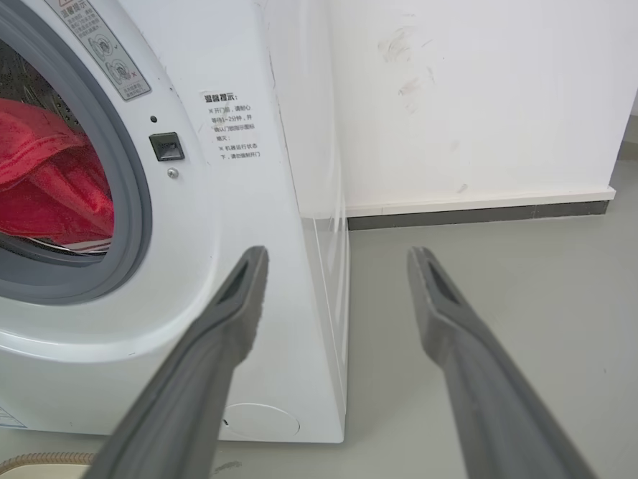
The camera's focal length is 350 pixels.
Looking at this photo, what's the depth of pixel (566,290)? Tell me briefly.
In camera coordinates, pixel (566,290) has a depth of 70.6 centimeters.
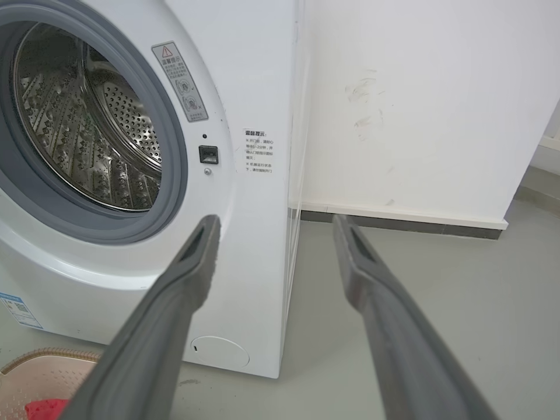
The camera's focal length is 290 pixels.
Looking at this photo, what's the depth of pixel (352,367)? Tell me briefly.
In camera coordinates, pixel (352,367) has a depth of 61.3 centimeters.
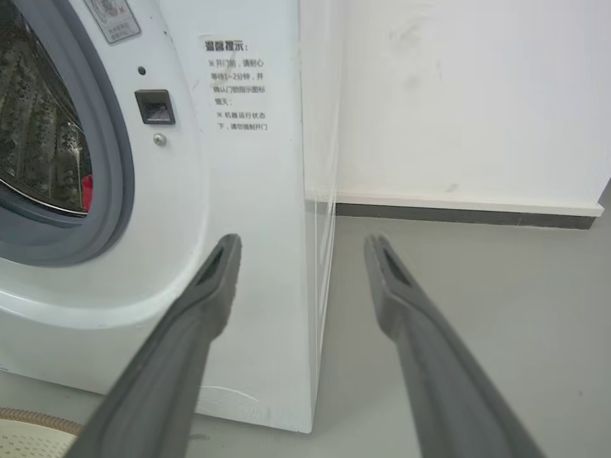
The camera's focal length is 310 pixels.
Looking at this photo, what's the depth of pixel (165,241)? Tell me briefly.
In camera coordinates, pixel (165,241) has a depth of 27.7 centimeters.
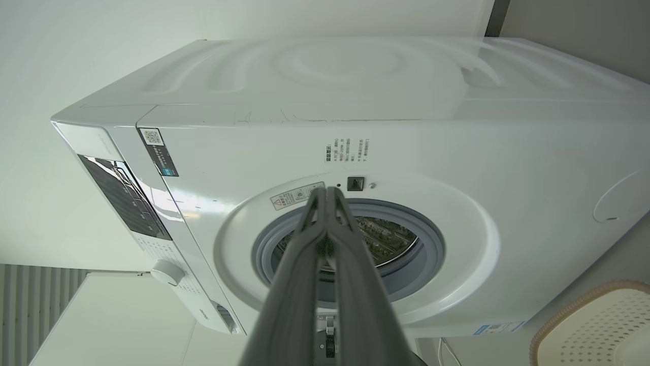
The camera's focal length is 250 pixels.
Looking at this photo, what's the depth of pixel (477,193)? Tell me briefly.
In camera coordinates, pixel (477,193) has a depth of 32.1 centimeters.
